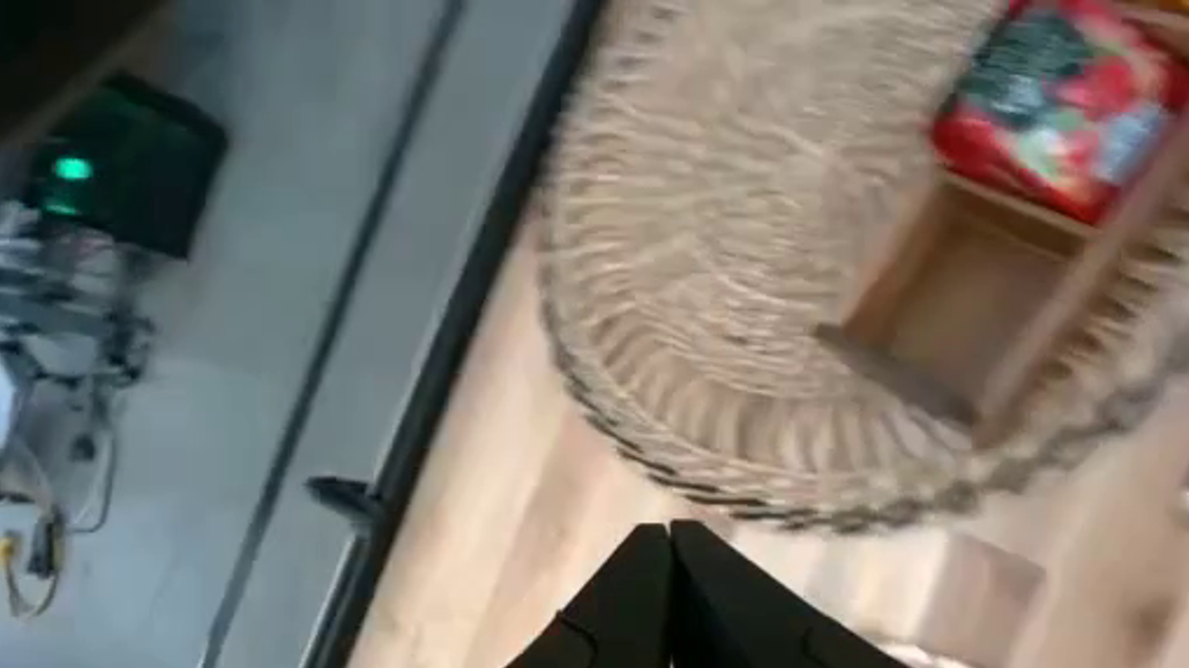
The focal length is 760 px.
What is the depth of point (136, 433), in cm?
253.3
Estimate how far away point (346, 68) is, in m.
2.145
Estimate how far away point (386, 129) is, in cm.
200.1
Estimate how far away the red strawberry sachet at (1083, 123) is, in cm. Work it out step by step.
True size ~ 7.2 cm
Endpoints: (979, 51), (1142, 163)
Apparent size = sqrt((1142 - 979)**2 + (163 - 51)**2) = 198 px
Distance = focal length * true size / apparent size = 760 * 7.2 / 198 = 27.6 cm
